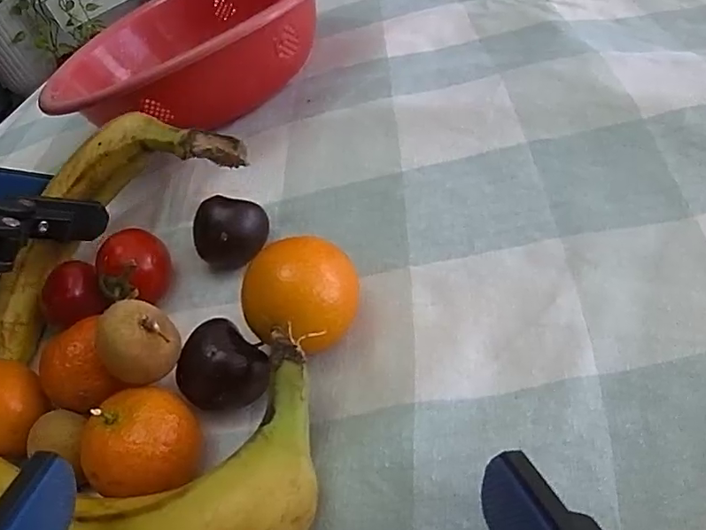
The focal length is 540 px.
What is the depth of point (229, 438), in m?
0.168
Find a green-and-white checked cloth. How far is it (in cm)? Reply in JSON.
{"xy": [606, 214], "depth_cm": 15.9}
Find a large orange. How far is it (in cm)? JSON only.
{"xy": [300, 285], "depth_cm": 15.7}
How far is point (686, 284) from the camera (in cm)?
13.1
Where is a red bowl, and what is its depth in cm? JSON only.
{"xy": [197, 58], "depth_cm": 22.2}
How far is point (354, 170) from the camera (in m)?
0.223
